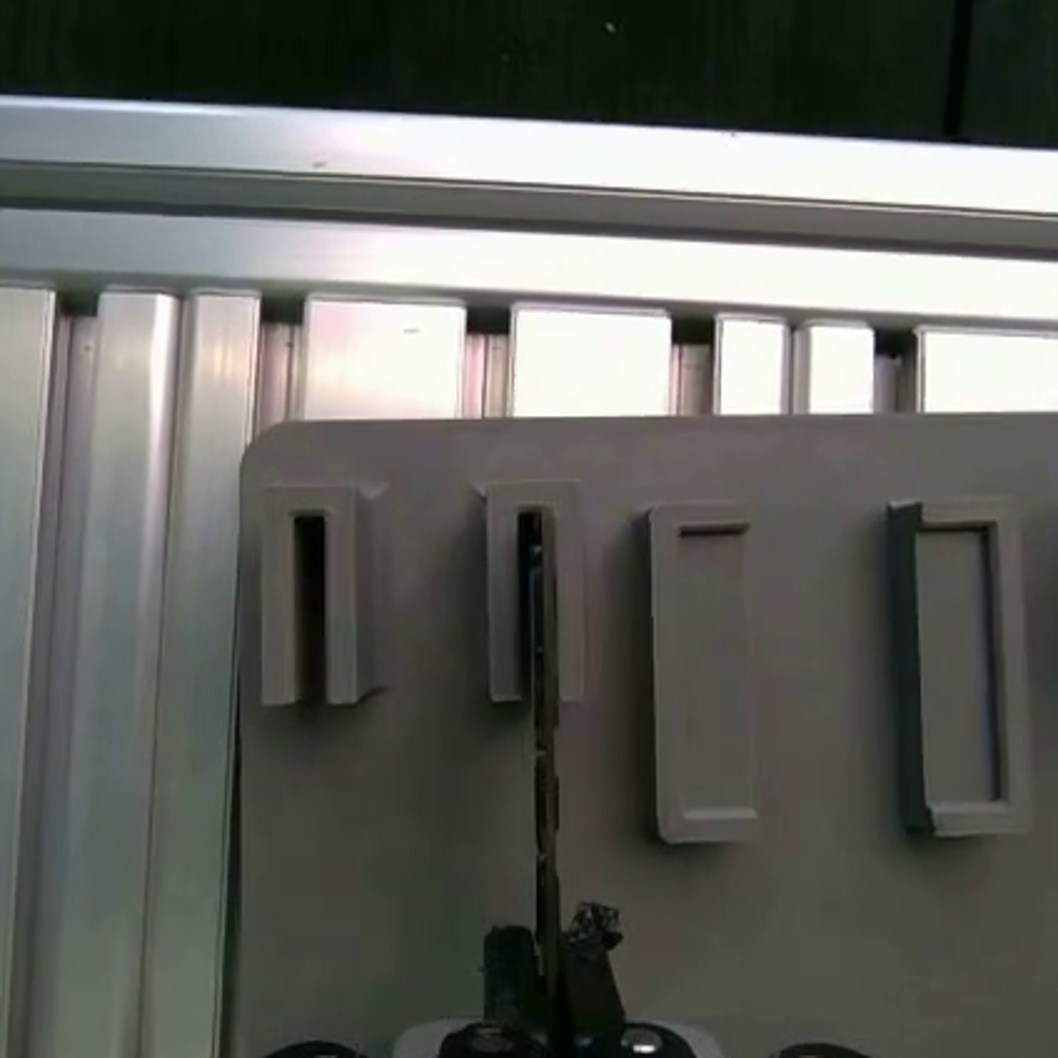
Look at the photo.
Operator: Estimate the physical length of the grey holder block at 961,684 from the picture. Use millimeters. Tell me briefly.
Robot: The longest side of the grey holder block at 961,684 is approximately 58 millimeters.
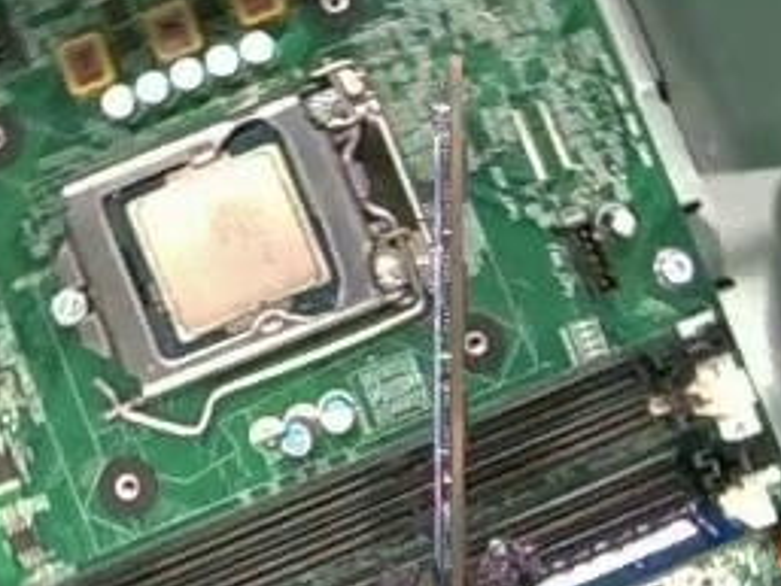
Operator: Estimate the physical length of the processor socket at 253,238 from the picture. Use millimeters. Tell me briefly.
Robot: The longest side of the processor socket at 253,238 is approximately 69 millimeters.
